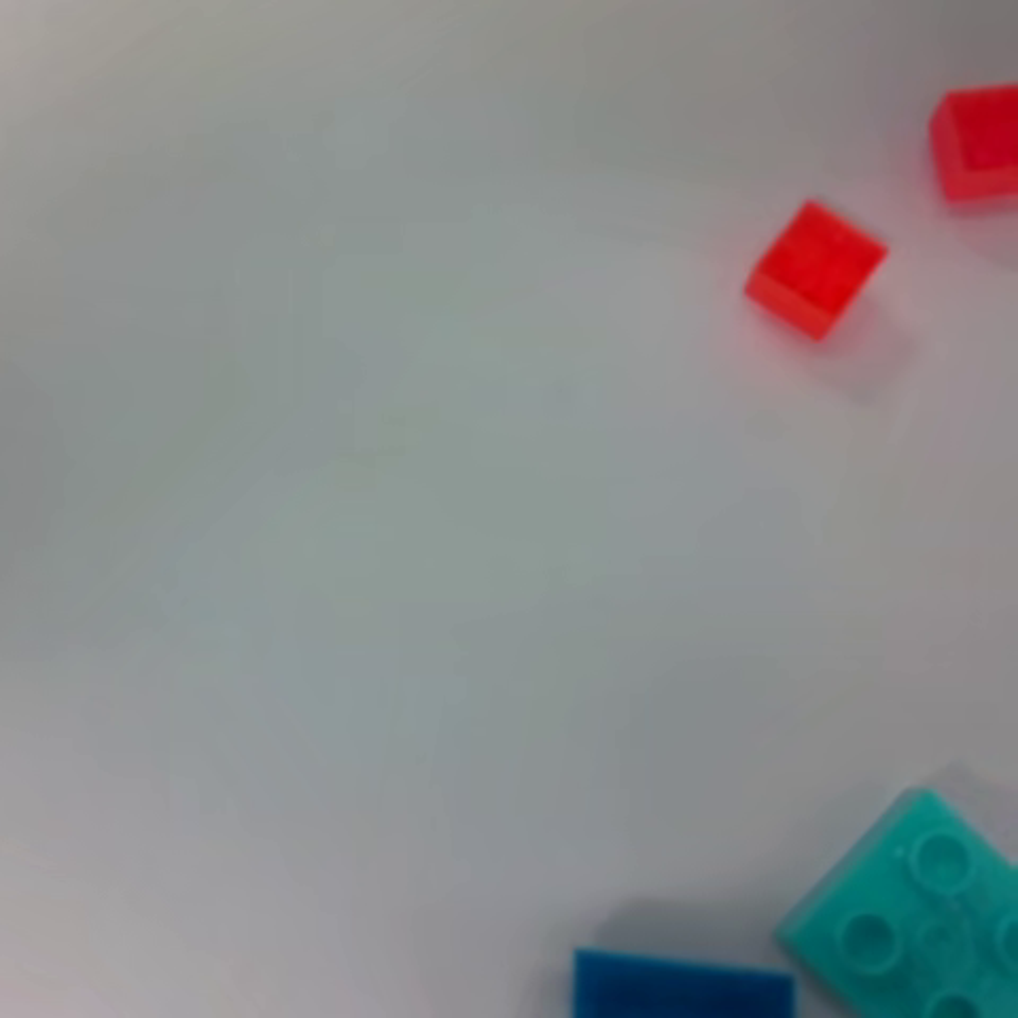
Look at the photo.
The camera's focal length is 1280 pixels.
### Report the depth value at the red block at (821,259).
It's about 21 centimeters away.

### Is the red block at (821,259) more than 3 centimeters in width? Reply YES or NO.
NO

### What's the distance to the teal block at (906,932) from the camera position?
Close to 19 centimeters.

